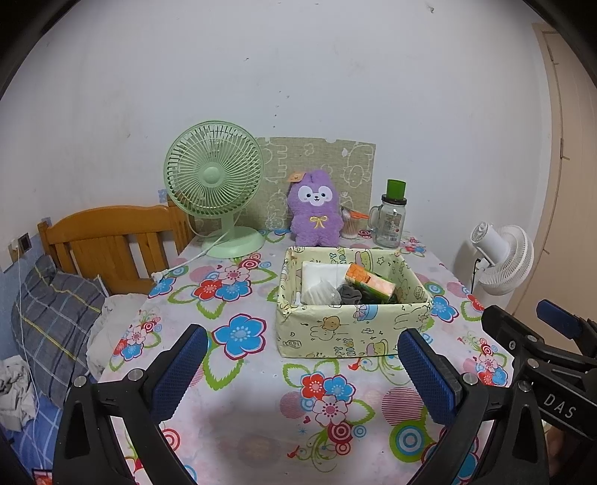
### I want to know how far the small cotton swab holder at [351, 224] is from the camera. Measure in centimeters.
approximately 64.7 cm

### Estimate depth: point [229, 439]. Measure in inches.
approximately 7.5 in

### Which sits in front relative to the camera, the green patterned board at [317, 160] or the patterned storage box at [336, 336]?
the patterned storage box

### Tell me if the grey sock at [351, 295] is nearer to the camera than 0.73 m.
yes

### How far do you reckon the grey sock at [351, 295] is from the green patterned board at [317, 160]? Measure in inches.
approximately 18.5 in

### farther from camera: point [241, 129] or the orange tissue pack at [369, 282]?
point [241, 129]

